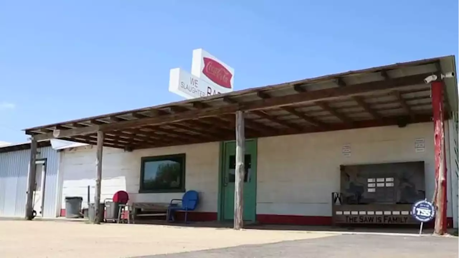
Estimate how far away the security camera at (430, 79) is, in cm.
698.4
